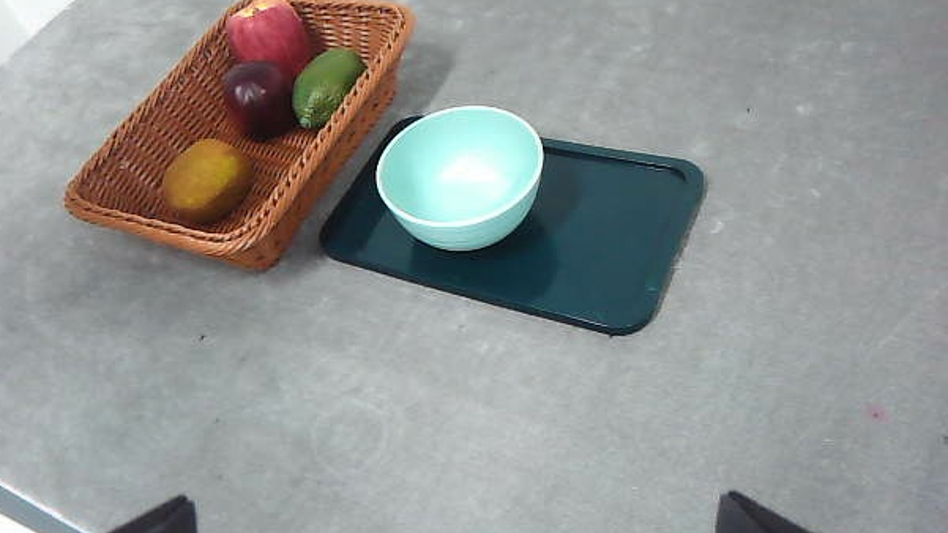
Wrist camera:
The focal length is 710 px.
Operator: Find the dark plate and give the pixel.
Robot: (608, 242)
